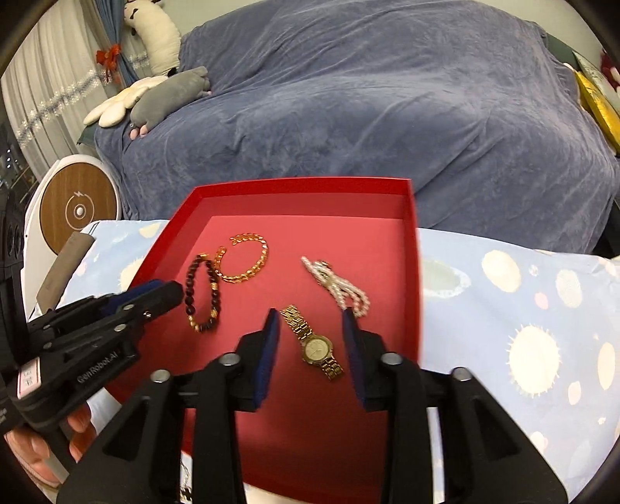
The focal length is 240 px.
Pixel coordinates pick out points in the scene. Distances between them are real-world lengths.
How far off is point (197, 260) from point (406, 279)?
0.21 m

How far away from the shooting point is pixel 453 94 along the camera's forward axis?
1.564ft

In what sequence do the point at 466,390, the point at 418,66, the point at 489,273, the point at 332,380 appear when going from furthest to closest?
1. the point at 418,66
2. the point at 489,273
3. the point at 332,380
4. the point at 466,390

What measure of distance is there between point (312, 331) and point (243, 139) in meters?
0.63

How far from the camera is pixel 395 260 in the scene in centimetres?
20.0

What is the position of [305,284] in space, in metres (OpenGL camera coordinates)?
(-0.004, -0.028, -0.205)

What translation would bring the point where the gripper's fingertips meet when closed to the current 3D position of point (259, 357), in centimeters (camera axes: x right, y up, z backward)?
(-2.0, -0.2, 5.0)

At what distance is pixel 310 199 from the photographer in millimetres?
237

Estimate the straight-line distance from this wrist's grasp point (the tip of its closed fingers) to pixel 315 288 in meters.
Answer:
0.07

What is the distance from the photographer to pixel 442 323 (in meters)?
0.16

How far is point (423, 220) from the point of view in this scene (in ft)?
1.95

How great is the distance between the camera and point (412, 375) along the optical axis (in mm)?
65

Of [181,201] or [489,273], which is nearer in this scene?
[489,273]

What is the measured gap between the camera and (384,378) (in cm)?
6.8

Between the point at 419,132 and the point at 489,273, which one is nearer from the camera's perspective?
the point at 489,273

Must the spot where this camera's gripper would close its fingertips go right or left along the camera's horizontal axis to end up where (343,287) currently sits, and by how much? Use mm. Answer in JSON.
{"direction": "right", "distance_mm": 25}

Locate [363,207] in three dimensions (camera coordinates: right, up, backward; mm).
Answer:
(53, 44, -228)

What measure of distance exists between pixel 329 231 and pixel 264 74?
957 millimetres

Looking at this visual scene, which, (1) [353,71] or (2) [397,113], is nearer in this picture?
(2) [397,113]

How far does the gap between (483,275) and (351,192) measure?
5.88 inches

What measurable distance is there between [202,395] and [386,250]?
0.19 meters

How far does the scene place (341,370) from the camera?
151 mm

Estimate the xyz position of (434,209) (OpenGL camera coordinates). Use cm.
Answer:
(33.3, 11.2, -57.1)

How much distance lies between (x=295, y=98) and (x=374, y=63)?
1.250 ft

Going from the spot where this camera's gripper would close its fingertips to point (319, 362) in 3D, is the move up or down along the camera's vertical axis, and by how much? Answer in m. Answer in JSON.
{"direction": "down", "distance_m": 0.041}

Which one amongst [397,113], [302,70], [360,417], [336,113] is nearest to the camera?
[360,417]

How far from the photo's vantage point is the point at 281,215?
263 millimetres
